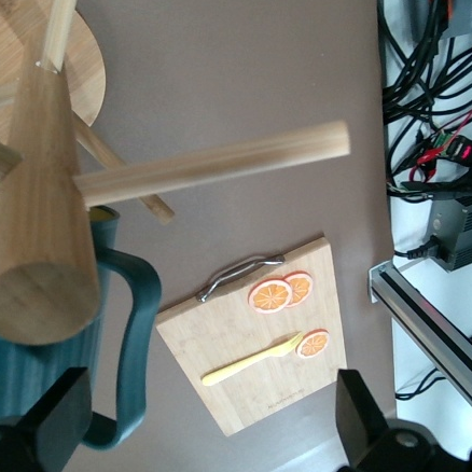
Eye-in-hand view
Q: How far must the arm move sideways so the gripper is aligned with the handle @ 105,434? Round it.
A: Left by 0.04m
